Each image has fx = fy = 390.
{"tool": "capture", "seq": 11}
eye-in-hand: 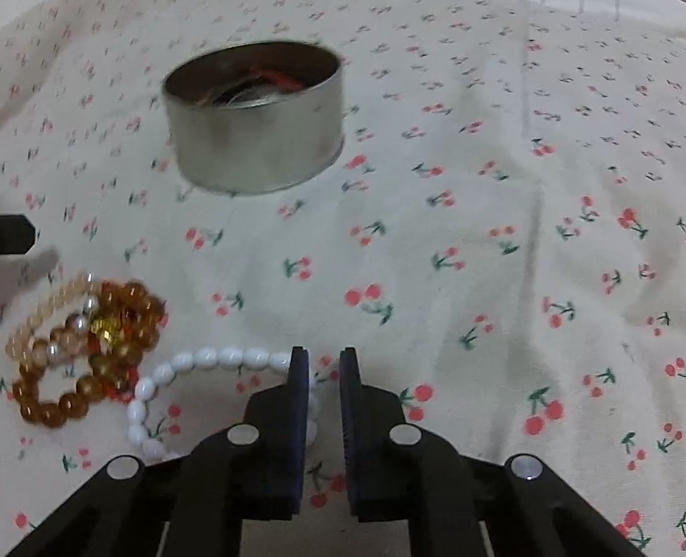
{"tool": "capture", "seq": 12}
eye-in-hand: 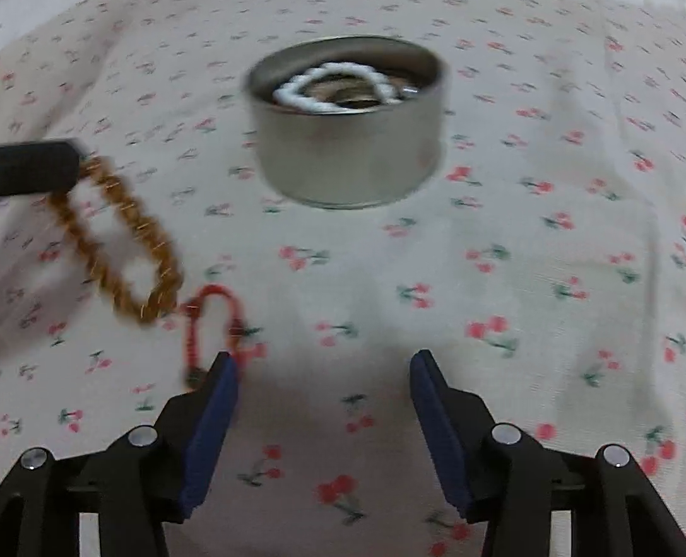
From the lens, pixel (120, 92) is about 0.280 m away.
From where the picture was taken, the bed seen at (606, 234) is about 0.129 m away.
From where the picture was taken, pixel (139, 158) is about 0.227 m away.
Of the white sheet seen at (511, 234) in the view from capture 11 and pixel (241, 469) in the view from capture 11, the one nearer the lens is pixel (241, 469) in the view from capture 11.
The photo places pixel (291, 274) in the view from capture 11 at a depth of 0.157 m.
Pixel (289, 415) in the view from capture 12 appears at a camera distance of 0.131 m.
